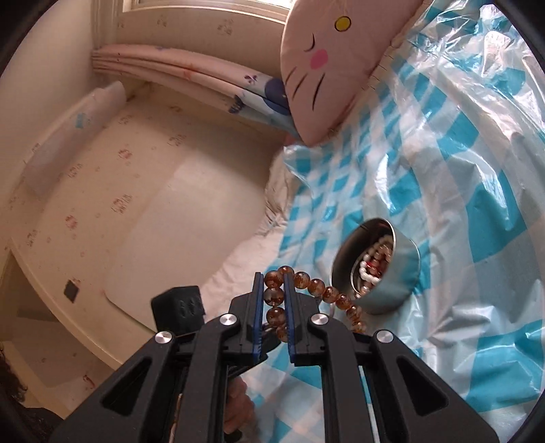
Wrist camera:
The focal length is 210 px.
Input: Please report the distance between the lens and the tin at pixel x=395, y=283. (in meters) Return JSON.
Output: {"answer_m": 0.165}
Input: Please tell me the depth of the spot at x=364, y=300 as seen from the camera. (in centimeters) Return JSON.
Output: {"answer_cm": 18.0}
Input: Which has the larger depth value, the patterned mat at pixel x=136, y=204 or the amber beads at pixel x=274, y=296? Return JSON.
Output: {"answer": "patterned mat"}
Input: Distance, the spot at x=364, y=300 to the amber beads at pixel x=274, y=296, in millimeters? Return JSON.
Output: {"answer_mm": 106}
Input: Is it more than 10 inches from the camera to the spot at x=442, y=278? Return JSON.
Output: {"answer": false}
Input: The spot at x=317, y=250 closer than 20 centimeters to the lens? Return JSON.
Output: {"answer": false}
